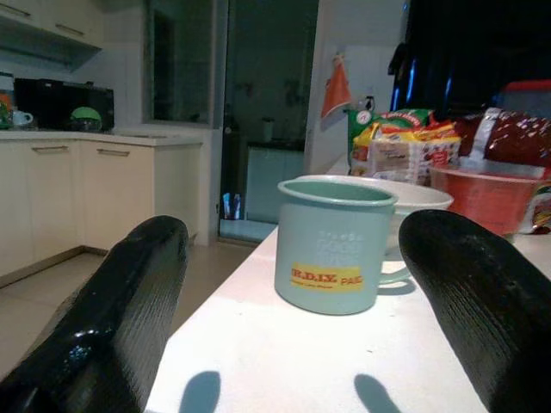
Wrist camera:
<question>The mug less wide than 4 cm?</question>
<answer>no</answer>
